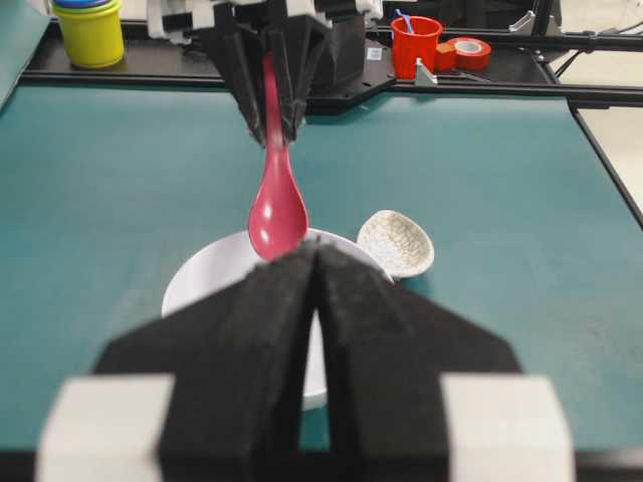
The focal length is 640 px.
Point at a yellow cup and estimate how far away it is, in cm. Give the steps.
Position in the image: (91, 33)
Edge pixels: (62, 36), (121, 30)
Apparent size = sqrt((121 - 62)**2 + (36 - 30)**2) = 59 px
Real size ~ 7.0 cm
Distance from the camera = focal length * real size / apparent size = 640 * 7.0 / 59 = 75.9 cm
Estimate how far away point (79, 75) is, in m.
0.756
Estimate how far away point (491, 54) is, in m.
0.867
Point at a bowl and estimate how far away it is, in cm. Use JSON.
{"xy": [206, 282], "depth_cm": 43.2}
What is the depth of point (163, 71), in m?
0.787
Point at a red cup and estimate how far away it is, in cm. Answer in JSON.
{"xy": [417, 45], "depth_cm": 77.3}
